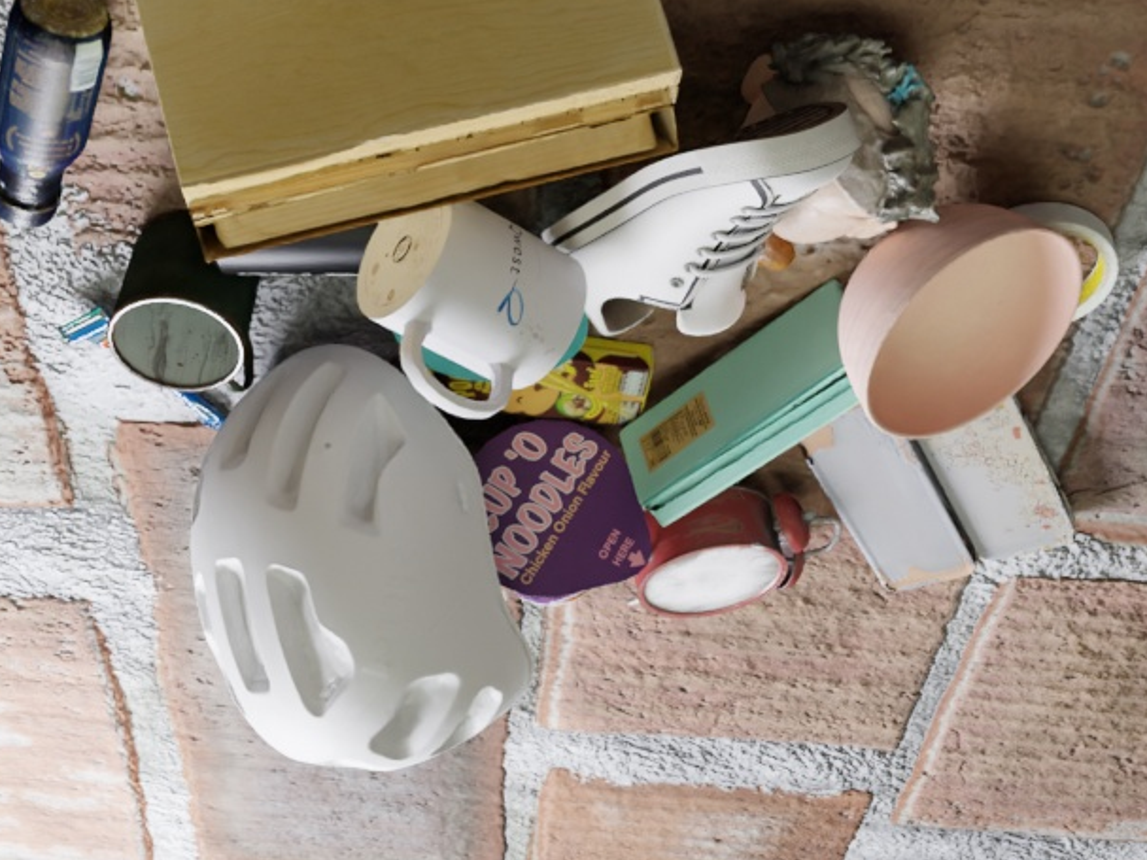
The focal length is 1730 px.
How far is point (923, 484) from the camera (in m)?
1.188
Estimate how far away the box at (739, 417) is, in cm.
112.0
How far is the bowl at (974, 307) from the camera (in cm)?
101.5
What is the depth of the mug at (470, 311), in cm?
94.7
